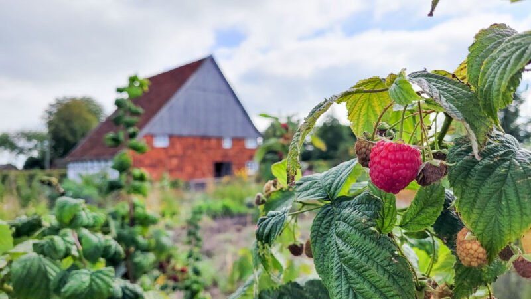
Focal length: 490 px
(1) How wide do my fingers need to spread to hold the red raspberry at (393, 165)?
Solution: 2.2 centimeters
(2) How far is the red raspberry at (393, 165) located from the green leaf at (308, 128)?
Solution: 3.8 centimeters
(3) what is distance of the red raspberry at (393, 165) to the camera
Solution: 20.4 centimeters
